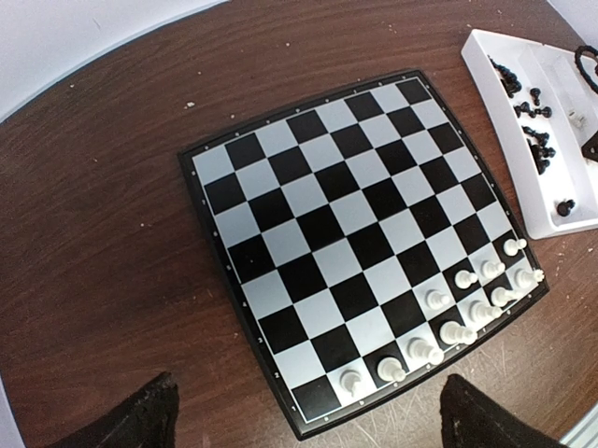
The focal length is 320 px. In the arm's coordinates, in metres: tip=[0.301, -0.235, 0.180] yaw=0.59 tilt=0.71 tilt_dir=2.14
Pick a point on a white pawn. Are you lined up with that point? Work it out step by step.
White pawn: at (391, 371)
Going straight down, the gripper lands at: (307, 353)
Error right in the image ≈ 0.063 m
Error up in the image ≈ -0.013 m
Image right, in the arm's axes = (cos(yaw), sin(yaw)) = (cos(0.59), sin(0.59)) = (0.831, 0.556)
Image up, in the arm's axes = (-sin(yaw), cos(yaw)) = (-0.556, 0.831)
Move = error right · image right + error up · image up = 0.063 · (0.831, 0.556) + (-0.013) · (-0.556, 0.831) = (0.060, 0.024) m
New position = tip + move = (0.301, -0.235) + (0.060, 0.024) = (0.361, -0.211) m
Distance to move = √(0.060² + 0.024²) = 0.065 m
Lined up (within 0.02 m)? 0.065 ≥ 0.02, so no
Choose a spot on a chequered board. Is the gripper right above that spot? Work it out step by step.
Chequered board: at (346, 204)
Going straight down, the gripper lands at: (307, 353)
Error right in the image ≈ 0.033 m
Error up in the image ≈ 0.125 m
Image right, in the arm's axes = (cos(yaw), sin(yaw)) = (cos(0.59), sin(0.59)) = (0.831, 0.556)
Image up, in the arm's axes = (-sin(yaw), cos(yaw)) = (-0.556, 0.831)
Move = error right · image right + error up · image up = 0.033 · (0.831, 0.556) + 0.125 · (-0.556, 0.831) = (-0.042, 0.122) m
New position = tip + move = (0.301, -0.235) + (-0.042, 0.122) = (0.259, -0.113) m
Distance to move = √((-0.042)² + 0.122²) = 0.129 m
Lined up (within 0.02 m)? 0.129 ≥ 0.02, so no
